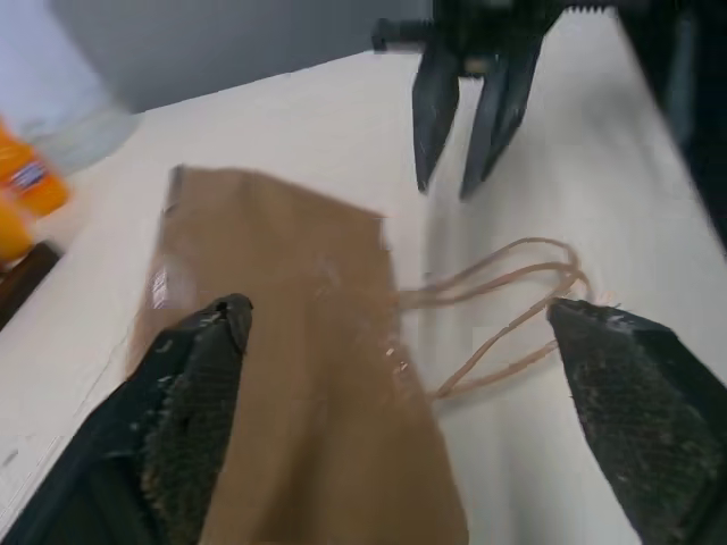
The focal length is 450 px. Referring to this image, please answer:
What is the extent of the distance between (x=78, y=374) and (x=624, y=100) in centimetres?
45.3

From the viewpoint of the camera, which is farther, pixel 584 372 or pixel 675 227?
pixel 675 227

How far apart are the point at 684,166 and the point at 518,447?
210mm

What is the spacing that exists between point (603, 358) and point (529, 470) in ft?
0.399

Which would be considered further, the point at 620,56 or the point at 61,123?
the point at 61,123

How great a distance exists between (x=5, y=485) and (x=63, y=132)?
49.0 cm

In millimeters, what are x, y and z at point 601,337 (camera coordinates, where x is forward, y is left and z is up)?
(83, -44, -12)

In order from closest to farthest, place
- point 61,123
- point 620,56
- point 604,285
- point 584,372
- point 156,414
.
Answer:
point 156,414 < point 584,372 < point 604,285 < point 620,56 < point 61,123

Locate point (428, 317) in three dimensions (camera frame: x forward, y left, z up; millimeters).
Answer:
(250, -36, -24)

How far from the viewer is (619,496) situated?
0.250 ft

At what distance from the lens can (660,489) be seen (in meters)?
0.066

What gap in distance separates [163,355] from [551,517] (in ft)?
0.533

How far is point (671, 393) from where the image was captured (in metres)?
0.064

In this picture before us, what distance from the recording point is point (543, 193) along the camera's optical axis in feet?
0.951

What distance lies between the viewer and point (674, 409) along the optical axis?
0.210 ft

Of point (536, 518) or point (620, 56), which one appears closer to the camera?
point (536, 518)

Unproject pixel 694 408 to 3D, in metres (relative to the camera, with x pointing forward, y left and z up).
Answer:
(0.061, -0.045, -0.018)

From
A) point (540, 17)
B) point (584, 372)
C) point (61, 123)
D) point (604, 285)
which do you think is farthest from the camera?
point (61, 123)

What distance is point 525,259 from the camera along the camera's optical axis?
257 millimetres

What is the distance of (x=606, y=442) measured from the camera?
0.080 meters

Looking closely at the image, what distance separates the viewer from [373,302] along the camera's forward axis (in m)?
0.253

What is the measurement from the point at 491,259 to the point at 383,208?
0.096m

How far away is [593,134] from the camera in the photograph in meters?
0.318
